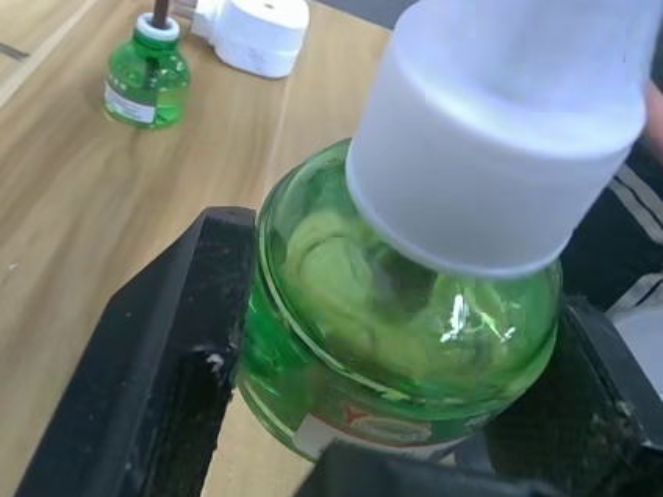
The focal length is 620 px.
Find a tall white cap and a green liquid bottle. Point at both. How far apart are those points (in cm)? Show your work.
Tall white cap: at (529, 97), depth ≈ 5.3 cm
Green liquid bottle: at (394, 333), depth ≈ 6.4 cm
Difference in the image plane ≈ 2.4 cm
Depth difference = 6.4 - 5.3 = 1.1 cm
Straight-line distance = √(difference in the image plane² + depth difference²) = √(2.4² + 1.1²) = 2.6 cm
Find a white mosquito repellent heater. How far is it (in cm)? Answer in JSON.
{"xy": [250, 24], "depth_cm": 39.3}
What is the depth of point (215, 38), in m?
0.410
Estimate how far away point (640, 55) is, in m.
0.054
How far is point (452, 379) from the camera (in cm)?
6.6
